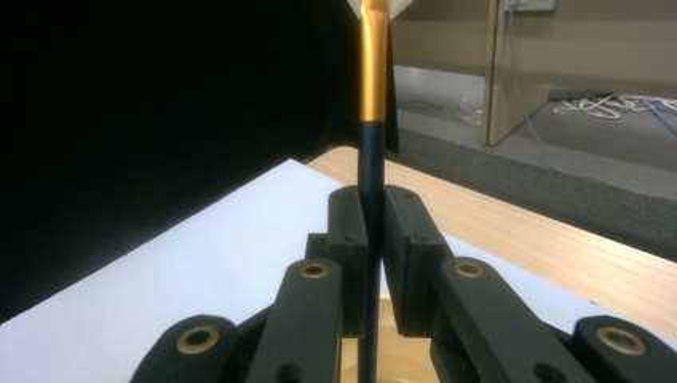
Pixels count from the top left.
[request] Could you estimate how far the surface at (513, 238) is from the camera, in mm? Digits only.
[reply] 351
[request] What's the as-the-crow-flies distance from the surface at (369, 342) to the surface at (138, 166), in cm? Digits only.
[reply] 69.5
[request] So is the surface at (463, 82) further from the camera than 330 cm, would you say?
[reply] no
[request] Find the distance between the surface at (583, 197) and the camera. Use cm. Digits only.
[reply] 136.3
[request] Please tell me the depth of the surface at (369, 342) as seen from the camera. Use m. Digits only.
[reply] 0.099
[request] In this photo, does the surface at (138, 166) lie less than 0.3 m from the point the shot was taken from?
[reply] no
